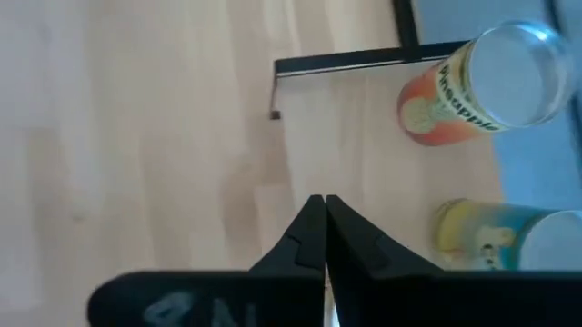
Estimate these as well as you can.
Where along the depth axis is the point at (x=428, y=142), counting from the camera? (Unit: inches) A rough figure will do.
10 inches or so.

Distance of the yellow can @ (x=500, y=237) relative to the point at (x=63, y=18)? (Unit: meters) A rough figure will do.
About 0.54 meters apart.

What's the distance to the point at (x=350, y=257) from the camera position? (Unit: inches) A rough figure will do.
The point at (x=350, y=257) sits about 3 inches away.

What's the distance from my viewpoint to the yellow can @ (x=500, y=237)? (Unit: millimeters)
Its depth is about 189 millimeters.

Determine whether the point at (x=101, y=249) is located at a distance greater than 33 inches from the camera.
nope

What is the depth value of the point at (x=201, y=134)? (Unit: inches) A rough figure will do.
The camera is 16 inches from the point at (x=201, y=134).

